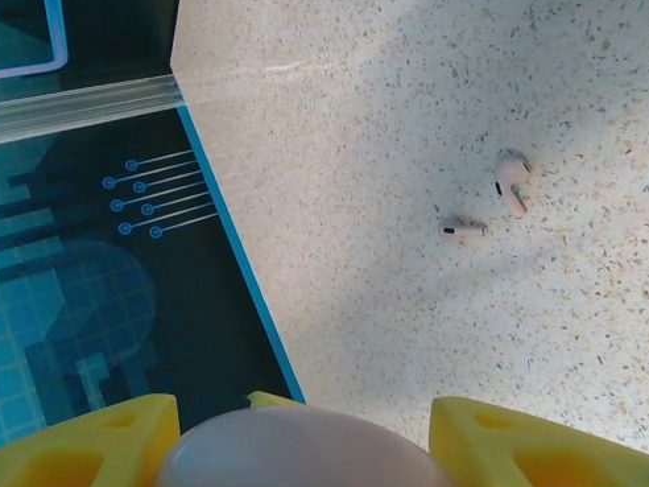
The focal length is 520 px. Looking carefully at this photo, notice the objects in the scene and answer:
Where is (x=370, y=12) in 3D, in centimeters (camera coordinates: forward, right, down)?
(33.0, 2.9, -14.9)

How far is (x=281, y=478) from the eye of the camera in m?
0.064

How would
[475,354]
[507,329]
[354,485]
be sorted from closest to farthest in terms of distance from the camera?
[354,485], [507,329], [475,354]

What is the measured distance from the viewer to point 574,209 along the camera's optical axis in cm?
24.8

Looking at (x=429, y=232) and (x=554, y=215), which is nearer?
(x=554, y=215)

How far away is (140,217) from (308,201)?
356 mm

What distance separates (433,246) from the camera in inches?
13.65

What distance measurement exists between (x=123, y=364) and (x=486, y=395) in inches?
19.63

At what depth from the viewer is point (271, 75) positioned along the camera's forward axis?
476 millimetres

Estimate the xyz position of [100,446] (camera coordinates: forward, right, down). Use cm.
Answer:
(7.1, -3.1, 2.8)

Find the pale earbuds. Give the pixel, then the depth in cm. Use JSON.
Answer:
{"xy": [512, 182], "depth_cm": 26.4}

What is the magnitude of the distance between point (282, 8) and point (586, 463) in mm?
424

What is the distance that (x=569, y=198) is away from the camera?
24.8 centimetres

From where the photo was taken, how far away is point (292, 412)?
74 mm

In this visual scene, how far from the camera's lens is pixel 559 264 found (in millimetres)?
264

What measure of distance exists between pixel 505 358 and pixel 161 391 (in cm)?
50.2

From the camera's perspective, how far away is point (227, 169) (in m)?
0.661

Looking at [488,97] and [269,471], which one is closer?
[269,471]
